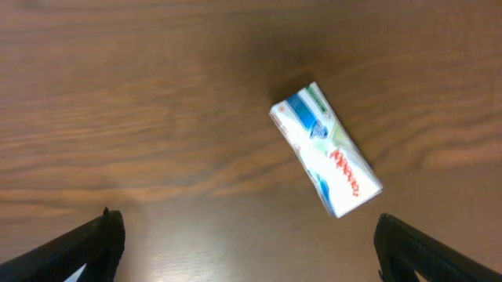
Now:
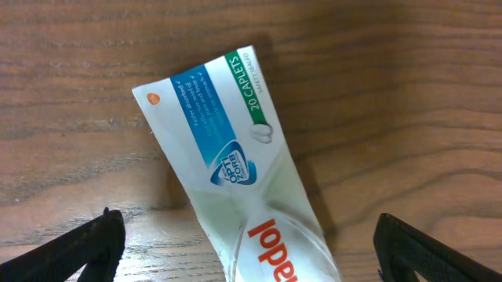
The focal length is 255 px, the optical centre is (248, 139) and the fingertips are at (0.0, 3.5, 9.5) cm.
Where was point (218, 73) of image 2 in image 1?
[304, 95]
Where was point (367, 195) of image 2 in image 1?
[383, 144]
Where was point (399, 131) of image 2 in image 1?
[392, 110]
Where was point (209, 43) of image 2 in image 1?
[287, 77]
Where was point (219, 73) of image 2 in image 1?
[304, 95]
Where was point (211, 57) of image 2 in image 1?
[298, 88]
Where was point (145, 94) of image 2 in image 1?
[277, 107]
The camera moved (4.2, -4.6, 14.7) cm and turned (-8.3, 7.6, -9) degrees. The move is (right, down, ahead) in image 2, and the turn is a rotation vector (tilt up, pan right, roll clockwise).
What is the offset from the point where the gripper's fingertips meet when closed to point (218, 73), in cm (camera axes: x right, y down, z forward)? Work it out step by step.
Match in image 1: (304, 95)
Lens distortion: small
Corrected for the turn = (304, 95) rotated by (8.3, -7.6, 9) degrees = (280, 64)
Parallax in x = 280 - 218 = 62 px
Pixels from centre = 280 - 248 = 32 px
Depth = (focal length · move right - pixels from centre · move ahead) / parallax = (255 · 4.2 - 32 · 14.7) / 62 = (1071 - 470.4) / 62 = 600.6 / 62 = 9.7 cm
Right of the camera = (x - centre x) · depth / focal length = (218 - 248) · 9.7 / 255 = -1.1 cm
Down from the camera = (y - centre y) · depth / focal length = (73 - 139) · 9.7 / 255 = -2.5 cm
From the fingertips = (right, down, depth) - fingertips = (-1.1, -2.5, 9.7) - (0.0, 3.5, 9.5) = (-1.1, -6.0, 0.2) cm
Between the fingers? no
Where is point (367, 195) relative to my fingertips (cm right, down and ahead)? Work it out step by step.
Match in image 1: (383, 144)
Lens distortion: small
Corrected for the turn = (383, 144) rotated by (8.3, -7.6, 9) degrees = (343, 125)
Parallax in y = 125 - 195 = -70 px
Pixels from centre = 125 - 139 = -14 px
Depth = (focal length · move down - pixels from centre · move ahead) / parallax = (255 · (-4.6) - (-14) · 14.7) / (-70) = (-1173 - (-205.8)) / (-70) = -967.2 / (-70) = 13.8 cm
Right of the camera = (x - centre x) · depth / focal length = (367 - 248) · 13.8 / 255 = 6.4 cm
Down from the camera = (y - centre y) · depth / focal length = (195 - 139) · 13.8 / 255 = 3.0 cm
From the fingertips = (right, down, depth) - fingertips = (6.4, 3.0, 13.8) - (0.0, 3.5, 9.5) = (6.4, -0.5, 4.3) cm
Between the fingers? no
